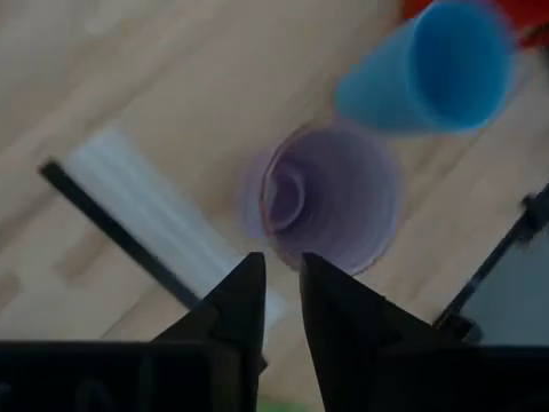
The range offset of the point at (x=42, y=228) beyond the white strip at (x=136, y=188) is 102mm.
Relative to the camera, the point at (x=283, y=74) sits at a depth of 296mm.
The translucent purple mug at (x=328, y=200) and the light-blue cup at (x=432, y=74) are 117mm apart.
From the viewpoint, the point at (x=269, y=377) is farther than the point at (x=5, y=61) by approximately 133mm.
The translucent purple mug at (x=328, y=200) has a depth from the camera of 281mm.
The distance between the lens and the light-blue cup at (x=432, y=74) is 274mm.
